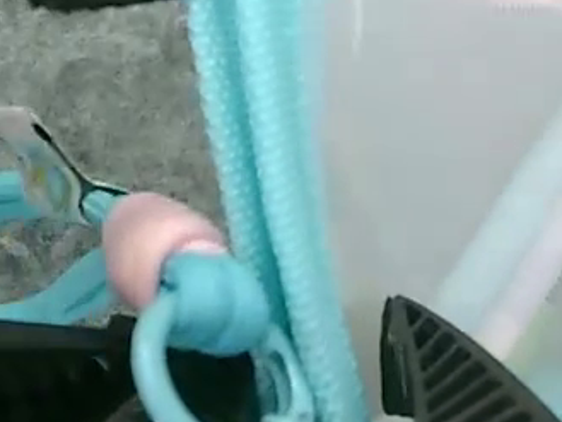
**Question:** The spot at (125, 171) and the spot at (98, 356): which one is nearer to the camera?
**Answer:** The spot at (98, 356).

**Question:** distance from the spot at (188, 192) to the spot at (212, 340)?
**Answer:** About 14.3 centimeters.

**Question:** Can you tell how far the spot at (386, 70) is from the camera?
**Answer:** About 21.5 centimeters.

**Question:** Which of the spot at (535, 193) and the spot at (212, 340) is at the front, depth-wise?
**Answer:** The spot at (212, 340).

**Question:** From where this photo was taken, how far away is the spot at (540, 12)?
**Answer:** About 22.6 centimeters.

